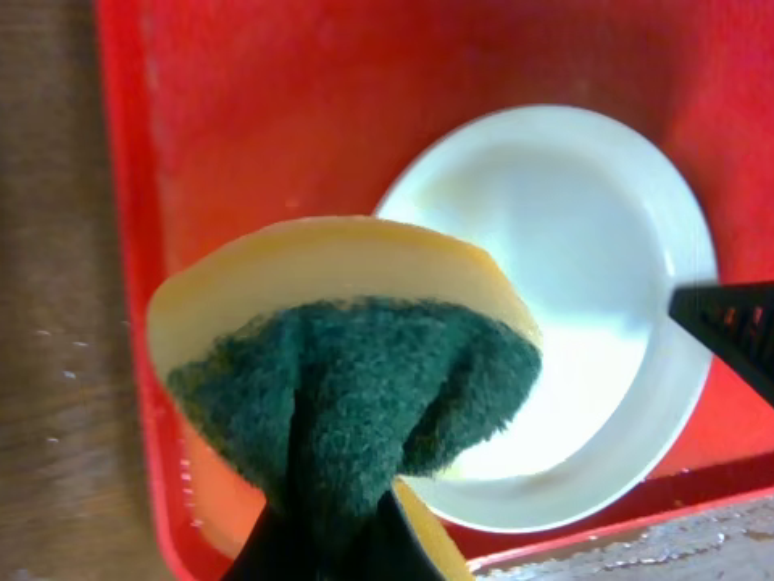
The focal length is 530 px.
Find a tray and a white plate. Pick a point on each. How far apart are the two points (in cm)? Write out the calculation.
Tray: pixel (281, 97), depth: about 20.8 cm
White plate: pixel (542, 184), depth: about 23.7 cm
Offset in the image plane: about 11.9 cm
Depth offset = 23.7 - 20.8 = 2.9 cm
Straight-line distance = sqrt(offset in the image plane^2 + depth offset^2) = sqrt(11.9^2 + 2.9^2) = 12.2 cm
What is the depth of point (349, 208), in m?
0.22
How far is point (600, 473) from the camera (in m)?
0.26
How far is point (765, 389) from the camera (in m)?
0.22
